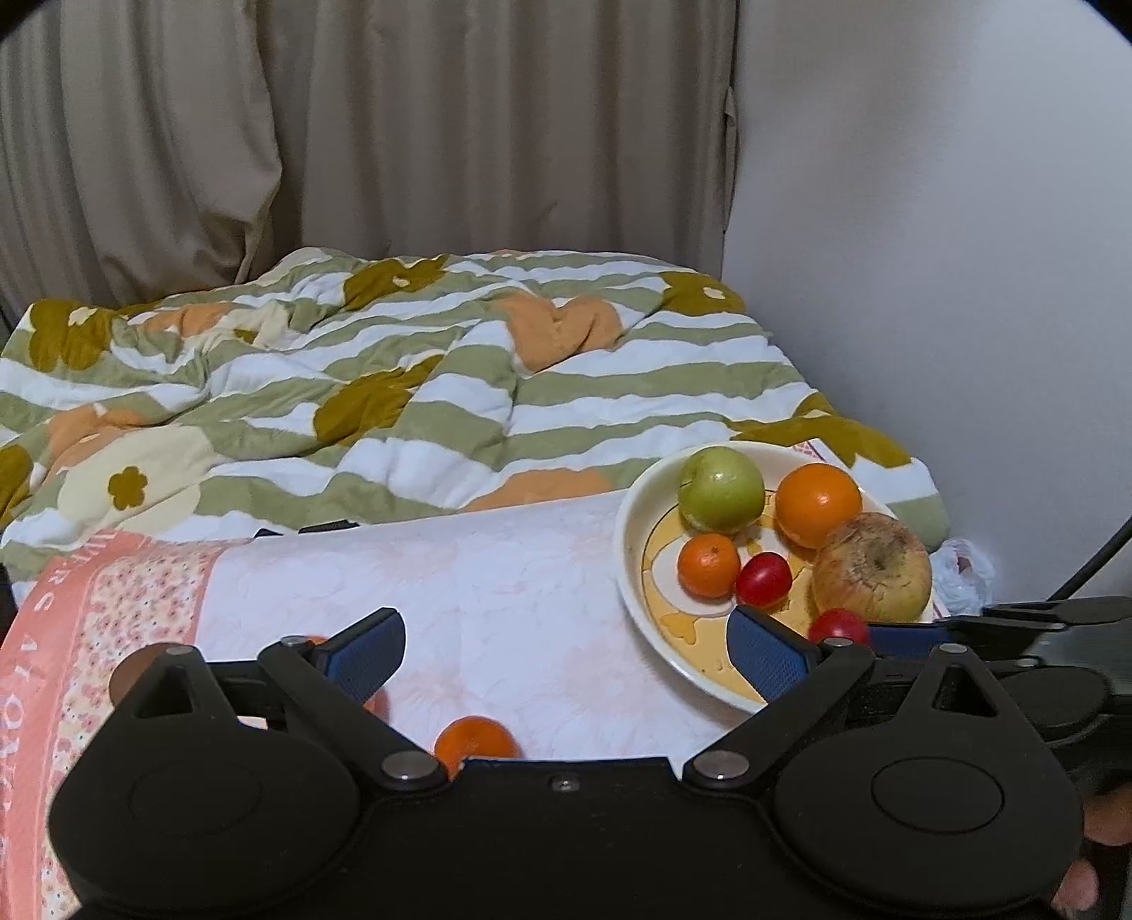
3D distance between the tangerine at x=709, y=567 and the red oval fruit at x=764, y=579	3.3 cm.
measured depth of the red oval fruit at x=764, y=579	27.4 cm.
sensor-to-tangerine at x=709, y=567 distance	27.8 cm.
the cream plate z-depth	27.6 cm.
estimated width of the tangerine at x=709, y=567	3.6 cm.
